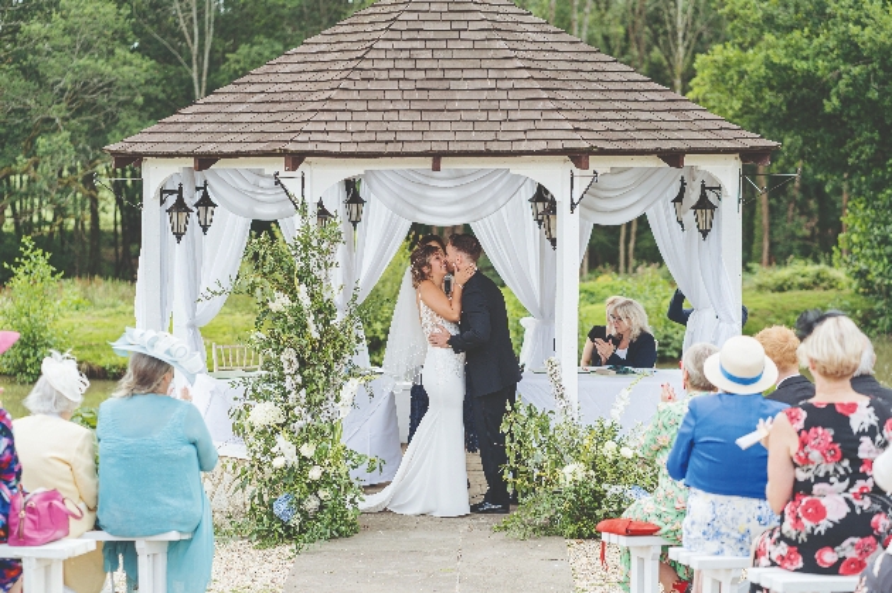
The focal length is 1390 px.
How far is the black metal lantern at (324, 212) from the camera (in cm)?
1162.5
